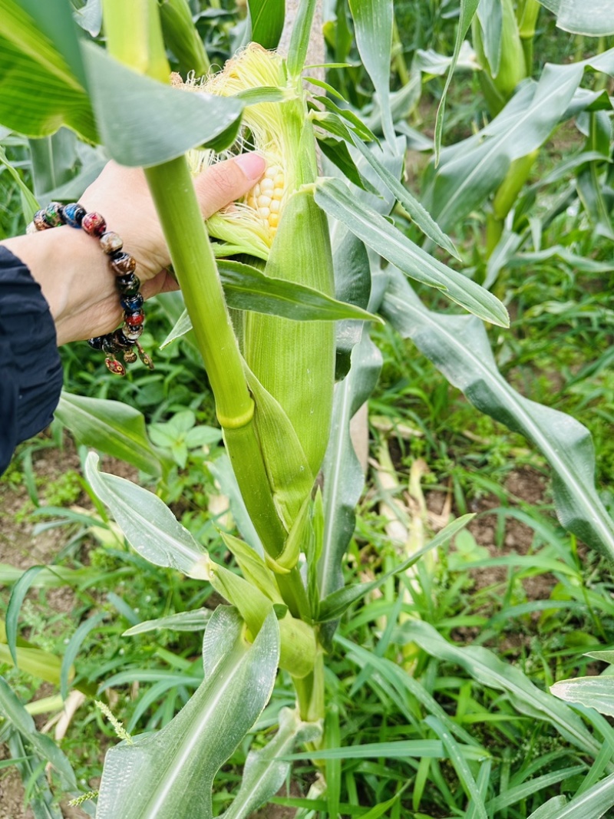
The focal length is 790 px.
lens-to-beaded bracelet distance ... 17 in
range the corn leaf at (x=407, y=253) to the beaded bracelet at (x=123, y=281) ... 6 in
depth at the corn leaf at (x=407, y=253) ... 15 in
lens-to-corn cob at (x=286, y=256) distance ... 15 in
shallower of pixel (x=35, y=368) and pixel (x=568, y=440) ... pixel (x=35, y=368)
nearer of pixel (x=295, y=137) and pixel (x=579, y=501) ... pixel (x=295, y=137)
